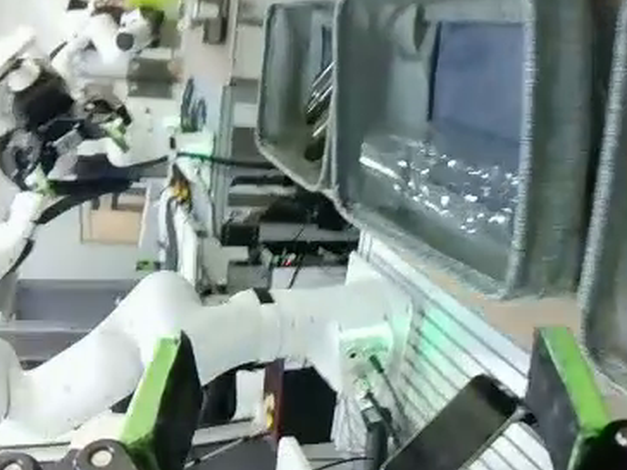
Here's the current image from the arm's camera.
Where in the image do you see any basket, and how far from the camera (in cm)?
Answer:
626,186, 31.2 centimetres
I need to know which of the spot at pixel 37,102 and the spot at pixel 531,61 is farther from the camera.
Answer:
the spot at pixel 37,102
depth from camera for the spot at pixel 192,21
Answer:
235.8 centimetres
